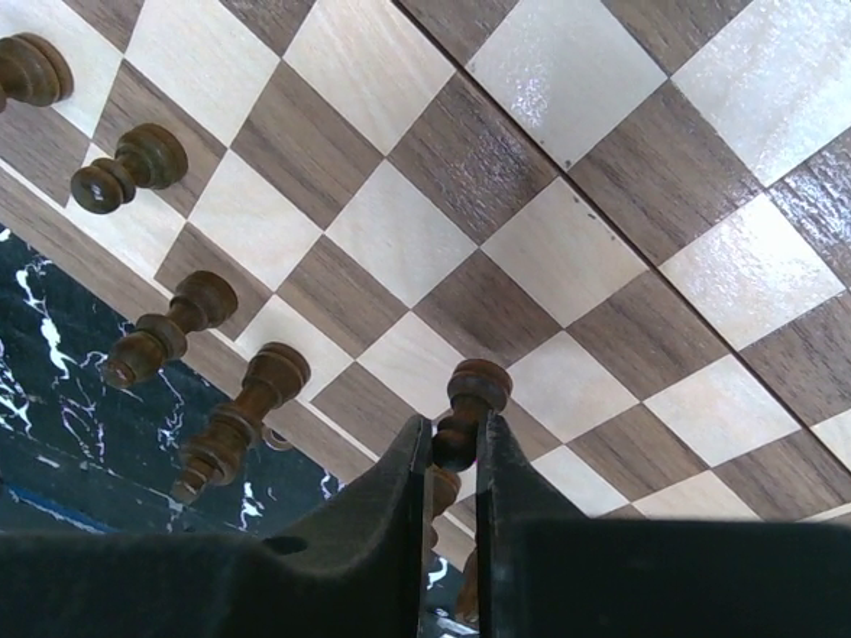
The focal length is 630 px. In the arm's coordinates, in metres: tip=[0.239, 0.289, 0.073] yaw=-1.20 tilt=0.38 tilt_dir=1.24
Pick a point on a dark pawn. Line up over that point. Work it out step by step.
Dark pawn: pixel (145, 165)
Spot straight below the gripper: (493, 352)
Offset right in the image ≈ -0.085 m
Offset up in the image ≈ 0.049 m
Image right, in the arm's axes = (cos(yaw), sin(yaw)) = (cos(-1.20), sin(-1.20)) = (0.362, -0.932)
Image up, in the arm's axes = (-sin(yaw), cos(yaw)) = (0.932, 0.362)
Move = offset right × image right + offset up × image up = -0.085 × (0.362, -0.932) + 0.049 × (0.932, 0.362) = (0.015, 0.097) m
New position = tip + move = (0.239, 0.289) + (0.015, 0.097) = (0.254, 0.386) m
Length of the move = √(0.015² + 0.097²) = 0.098 m
Already lined up (within 0.02 m)? 0.098 ≥ 0.02, so no
